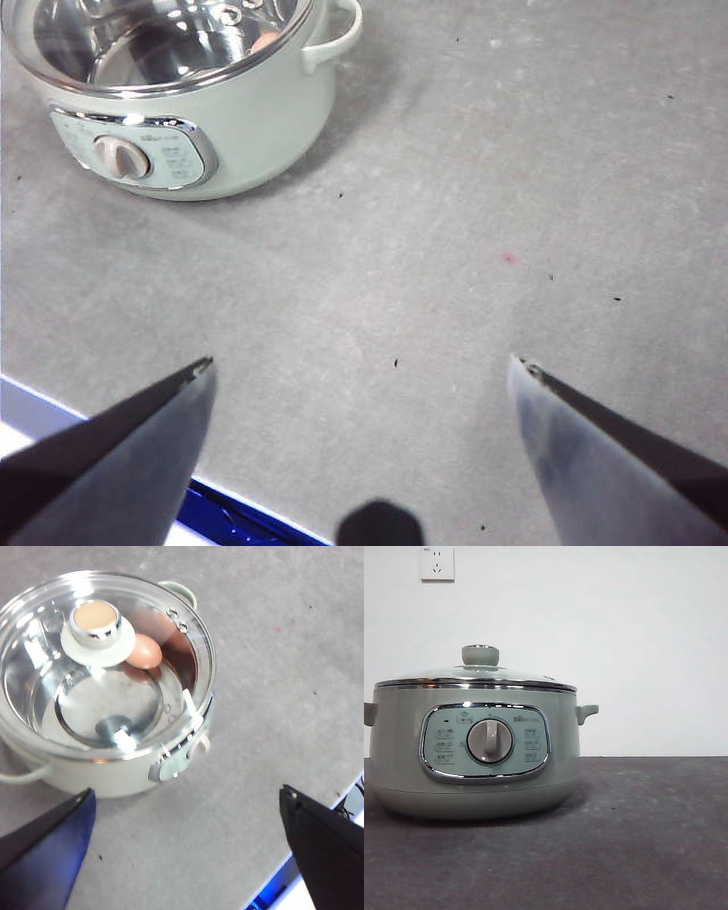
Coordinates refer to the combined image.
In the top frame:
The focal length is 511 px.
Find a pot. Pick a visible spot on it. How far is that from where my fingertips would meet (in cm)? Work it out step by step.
Where the fingertips would meet: pixel (377, 394), depth ~ 12.3 cm
Pot: pixel (217, 137), depth ~ 37.3 cm
Ahead = object depth - fingertip depth = 37.3 - 12.3 = 25.0 cm
Right of the fingertips ~ -11.4 cm
Down from the fingertips ~ -12.7 cm
Straight-line distance = sqrt(ahead**2 + right**2 + down**2) = sqrt(25.0**2 + (-11.4)**2 + (-12.7)**2) = 30.3 cm
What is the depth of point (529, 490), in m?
0.34
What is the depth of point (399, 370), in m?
0.38
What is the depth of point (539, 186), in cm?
46.1
